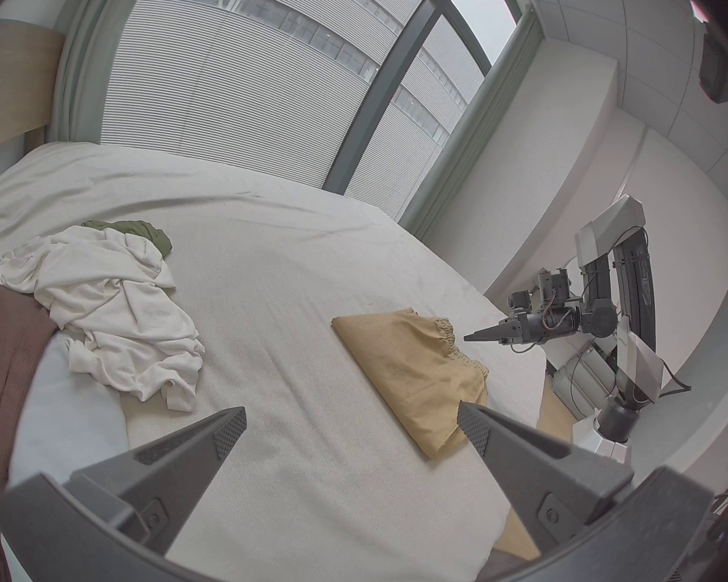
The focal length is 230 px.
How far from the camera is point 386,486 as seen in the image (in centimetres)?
19.7

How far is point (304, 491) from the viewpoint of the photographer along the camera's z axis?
160mm

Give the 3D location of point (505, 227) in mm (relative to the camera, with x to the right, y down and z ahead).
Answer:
(1179, -524, 1673)

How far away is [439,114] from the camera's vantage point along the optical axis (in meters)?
1.402

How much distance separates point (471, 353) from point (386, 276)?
0.304 metres

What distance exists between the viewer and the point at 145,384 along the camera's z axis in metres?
0.135

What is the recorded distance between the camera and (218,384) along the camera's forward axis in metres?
0.199

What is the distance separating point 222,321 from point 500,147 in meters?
2.318

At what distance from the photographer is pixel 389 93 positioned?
1.091 m

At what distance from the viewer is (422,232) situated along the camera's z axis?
6.453 feet

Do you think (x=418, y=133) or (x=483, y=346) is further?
(x=418, y=133)

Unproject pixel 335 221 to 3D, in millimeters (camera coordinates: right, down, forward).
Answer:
(-105, -264, 823)

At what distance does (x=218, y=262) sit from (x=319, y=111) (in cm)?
124.6

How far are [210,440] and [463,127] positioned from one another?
209.3 cm

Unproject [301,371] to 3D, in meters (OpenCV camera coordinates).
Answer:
(-0.079, 0.103, 0.270)

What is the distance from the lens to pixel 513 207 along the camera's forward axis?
5.292 ft

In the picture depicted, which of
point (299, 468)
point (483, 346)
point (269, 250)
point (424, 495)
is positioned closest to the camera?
point (299, 468)

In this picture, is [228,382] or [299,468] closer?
[299,468]

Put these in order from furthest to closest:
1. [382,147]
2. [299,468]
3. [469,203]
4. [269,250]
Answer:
[469,203] → [382,147] → [269,250] → [299,468]

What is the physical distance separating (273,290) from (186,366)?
201 mm

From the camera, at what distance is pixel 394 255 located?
2.748 ft

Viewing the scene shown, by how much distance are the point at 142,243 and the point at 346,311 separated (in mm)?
356

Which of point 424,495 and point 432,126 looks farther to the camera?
point 432,126
